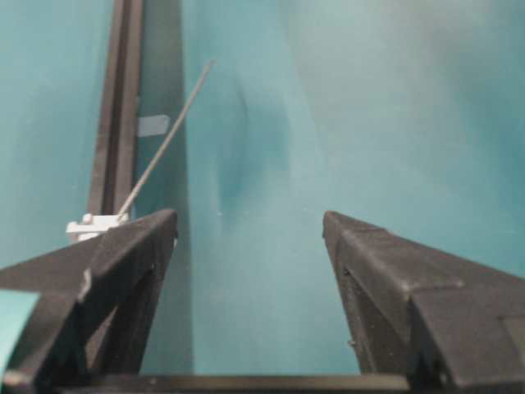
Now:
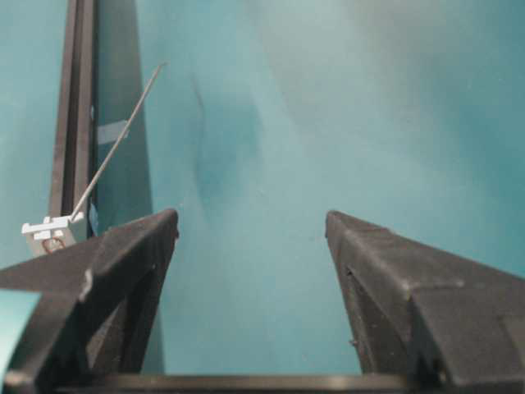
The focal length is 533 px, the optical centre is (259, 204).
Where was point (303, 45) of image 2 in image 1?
[352, 57]
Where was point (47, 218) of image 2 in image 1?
[87, 215]
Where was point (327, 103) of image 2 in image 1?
[375, 121]
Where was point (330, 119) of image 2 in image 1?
[377, 139]
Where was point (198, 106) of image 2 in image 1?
[241, 108]
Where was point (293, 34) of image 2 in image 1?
[342, 45]
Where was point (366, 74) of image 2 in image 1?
[415, 96]
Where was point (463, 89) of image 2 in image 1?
[514, 125]
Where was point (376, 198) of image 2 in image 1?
[423, 230]
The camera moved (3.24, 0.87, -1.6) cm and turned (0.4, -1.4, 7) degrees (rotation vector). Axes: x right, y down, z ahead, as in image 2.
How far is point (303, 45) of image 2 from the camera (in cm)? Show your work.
In image 1: (352, 57)
Lens distortion: small
With the camera's turn undone = (352, 57) rotated by (-0.4, 1.4, -7) degrees = (347, 49)
Parallax in x = 347 - 303 = 44 px
Pixels from centre = 347 - 259 = 88 px
Depth = (focal length · move right - pixels from centre · move ahead) / parallax = (533 · 3.24 - 88 · (-1.6)) / 44 = (1726.92 - (-140.8)) / 44 = 1867.72 / 44 = 42.4 cm
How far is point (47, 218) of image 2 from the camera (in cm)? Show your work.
In image 1: (87, 215)
Lens distortion: small
With the camera's turn undone = (87, 215) rotated by (-0.4, 1.4, -7) degrees = (104, 239)
Parallax in x = 104 - 47 = 57 px
Pixels from centre = 104 - 259 = -155 px
Depth = (focal length · move right - pixels from centre · move ahead) / parallax = (533 · 3.24 - (-155) · (-1.6)) / 57 = (1726.92 - 248) / 57 = 1478.92 / 57 = 25.9 cm
